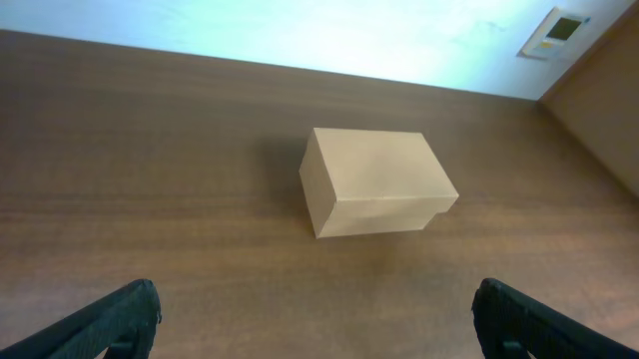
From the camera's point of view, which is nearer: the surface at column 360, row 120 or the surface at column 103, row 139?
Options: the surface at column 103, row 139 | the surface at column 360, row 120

the surface at column 103, row 139

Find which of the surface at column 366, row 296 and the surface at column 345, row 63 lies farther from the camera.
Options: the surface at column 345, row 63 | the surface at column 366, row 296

the surface at column 345, row 63

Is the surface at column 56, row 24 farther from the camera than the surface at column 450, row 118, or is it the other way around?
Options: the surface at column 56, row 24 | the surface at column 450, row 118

the surface at column 450, row 118

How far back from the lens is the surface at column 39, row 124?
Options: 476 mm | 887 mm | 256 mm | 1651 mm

476 mm

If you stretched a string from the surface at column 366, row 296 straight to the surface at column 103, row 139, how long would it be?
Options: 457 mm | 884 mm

457 mm

